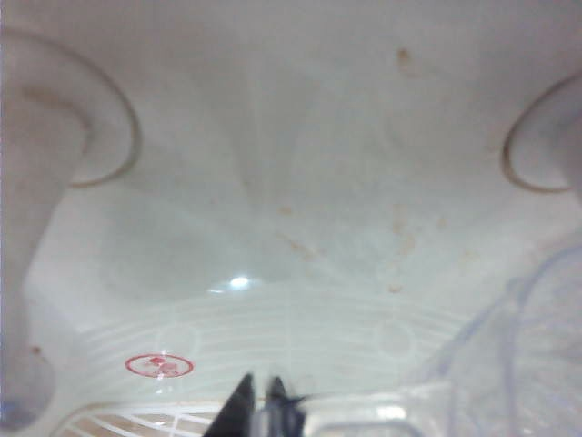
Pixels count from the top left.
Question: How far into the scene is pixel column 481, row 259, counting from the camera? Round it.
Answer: 12 centimeters.

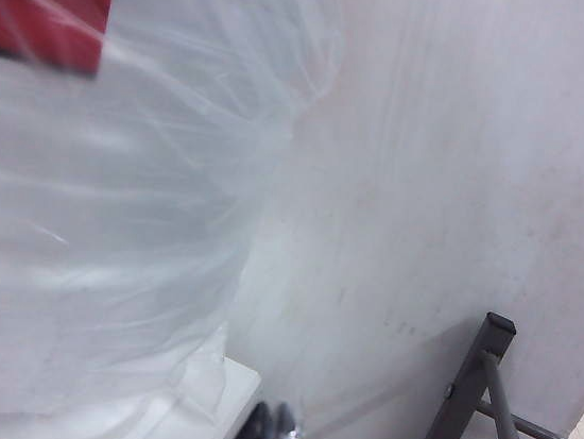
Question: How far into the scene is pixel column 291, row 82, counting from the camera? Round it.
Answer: 21 centimeters.

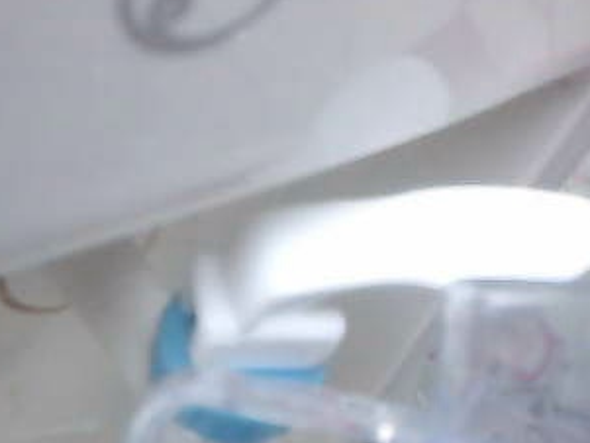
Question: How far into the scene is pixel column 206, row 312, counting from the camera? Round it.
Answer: 11 centimeters.

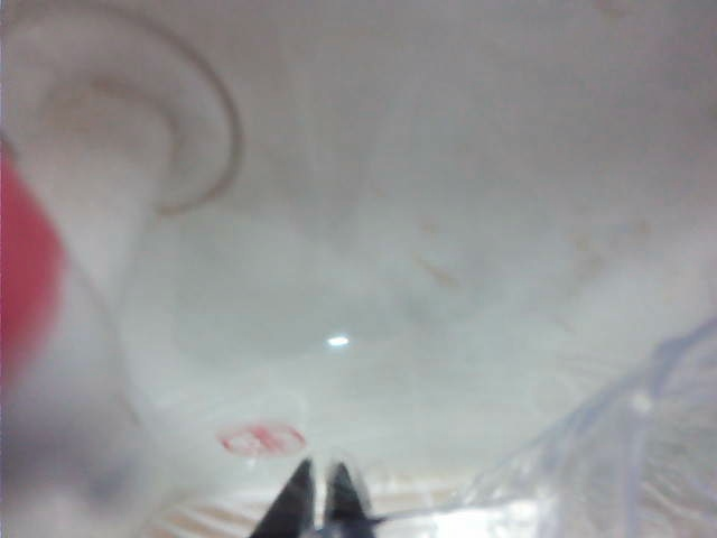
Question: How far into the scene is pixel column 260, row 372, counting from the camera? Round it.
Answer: 12 centimeters.

